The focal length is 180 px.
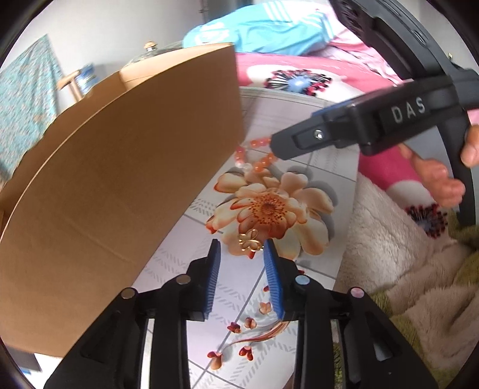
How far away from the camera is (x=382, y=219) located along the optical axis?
159 mm

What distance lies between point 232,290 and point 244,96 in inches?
10.12

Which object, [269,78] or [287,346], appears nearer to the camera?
[287,346]

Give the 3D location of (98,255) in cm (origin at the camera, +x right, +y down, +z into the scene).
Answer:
(-8.7, 3.3, 8.4)

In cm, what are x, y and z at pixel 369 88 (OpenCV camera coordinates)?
(26.9, -23.6, 25.7)

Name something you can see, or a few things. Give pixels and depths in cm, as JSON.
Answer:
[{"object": "small gold earring", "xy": [250, 241], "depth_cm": 13.7}]

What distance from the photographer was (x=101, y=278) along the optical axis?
0.294 feet

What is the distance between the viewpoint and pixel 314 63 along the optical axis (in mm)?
353

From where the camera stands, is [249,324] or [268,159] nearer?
[249,324]

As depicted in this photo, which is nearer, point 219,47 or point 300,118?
point 219,47

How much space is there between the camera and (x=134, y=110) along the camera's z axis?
0.074 metres

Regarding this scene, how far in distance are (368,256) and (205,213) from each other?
0.571 feet

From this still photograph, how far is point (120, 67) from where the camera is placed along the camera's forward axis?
1.295 meters

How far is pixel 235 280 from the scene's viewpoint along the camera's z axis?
122 mm

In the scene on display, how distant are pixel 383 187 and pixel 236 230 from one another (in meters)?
0.270

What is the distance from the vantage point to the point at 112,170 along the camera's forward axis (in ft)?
0.255

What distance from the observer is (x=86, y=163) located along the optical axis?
62 millimetres

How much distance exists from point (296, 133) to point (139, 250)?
134mm
